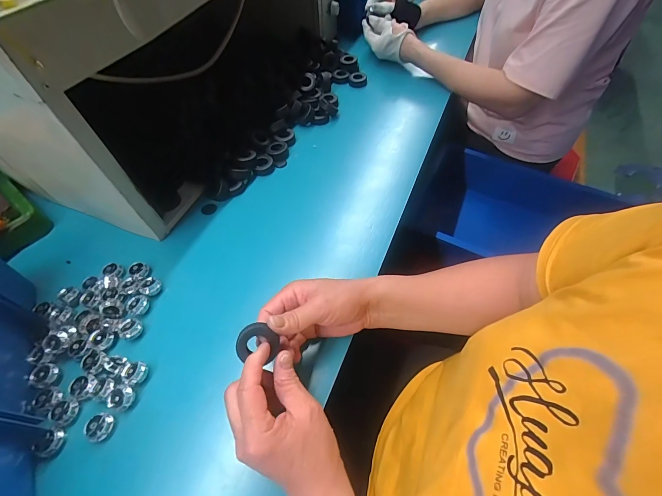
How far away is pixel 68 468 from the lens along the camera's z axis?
30.7cm

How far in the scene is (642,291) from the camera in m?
0.19

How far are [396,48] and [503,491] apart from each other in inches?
29.28

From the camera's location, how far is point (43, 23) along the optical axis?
283 mm

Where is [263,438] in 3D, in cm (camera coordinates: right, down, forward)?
(-5.0, 14.2, 24.0)

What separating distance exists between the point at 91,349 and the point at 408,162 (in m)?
0.50

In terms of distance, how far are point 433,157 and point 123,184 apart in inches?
25.53

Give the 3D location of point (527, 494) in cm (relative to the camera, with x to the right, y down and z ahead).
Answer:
(10.9, 13.7, 17.9)

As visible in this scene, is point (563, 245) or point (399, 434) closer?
point (563, 245)

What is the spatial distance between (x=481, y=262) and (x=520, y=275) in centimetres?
4.2

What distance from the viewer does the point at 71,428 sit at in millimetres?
328

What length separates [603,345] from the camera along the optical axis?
0.628 feet

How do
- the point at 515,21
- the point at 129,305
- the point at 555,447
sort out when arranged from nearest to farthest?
1. the point at 555,447
2. the point at 129,305
3. the point at 515,21

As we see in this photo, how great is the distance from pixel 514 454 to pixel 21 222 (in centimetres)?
64.6

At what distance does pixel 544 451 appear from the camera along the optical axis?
187mm

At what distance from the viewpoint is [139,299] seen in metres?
0.40

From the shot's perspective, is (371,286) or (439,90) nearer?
(371,286)

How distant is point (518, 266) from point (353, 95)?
0.49m

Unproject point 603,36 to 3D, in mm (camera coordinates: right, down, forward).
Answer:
(447, -347, 528)

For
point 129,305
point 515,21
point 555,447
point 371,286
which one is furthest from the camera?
point 515,21

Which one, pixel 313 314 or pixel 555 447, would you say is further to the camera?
pixel 313 314

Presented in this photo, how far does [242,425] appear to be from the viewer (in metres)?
0.25

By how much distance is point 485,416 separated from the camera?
232mm
